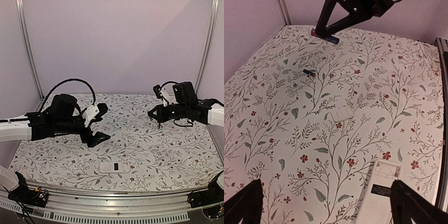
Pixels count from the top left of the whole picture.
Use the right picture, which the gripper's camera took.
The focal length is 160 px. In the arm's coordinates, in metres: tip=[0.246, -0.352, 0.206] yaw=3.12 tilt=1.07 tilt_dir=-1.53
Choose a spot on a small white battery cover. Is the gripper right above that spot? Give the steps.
Small white battery cover: at (342, 114)
Where the gripper would land: (340, 202)
Gap right in the picture ~ 0.012 m
Gap up in the picture ~ 0.191 m
Picture right, in the arm's axes = (cos(yaw), sin(yaw)) = (cos(3.12), sin(3.12)) = (-1.000, 0.022)
Picture up, in the arm's axes = (-sin(yaw), cos(yaw)) = (-0.022, -1.000)
Move = gap right * picture right + gap up * picture up = 0.012 * (-1.000, 0.022) + 0.191 * (-0.022, -1.000) = (-0.016, -0.191) m
New position = tip + move = (0.246, -0.352) + (-0.016, -0.191) = (0.230, -0.543) m
Length of the move = sqrt((-0.016)**2 + (-0.191)**2) = 0.192 m
Lined up (within 0.02 m)? 0.192 >= 0.02, so no
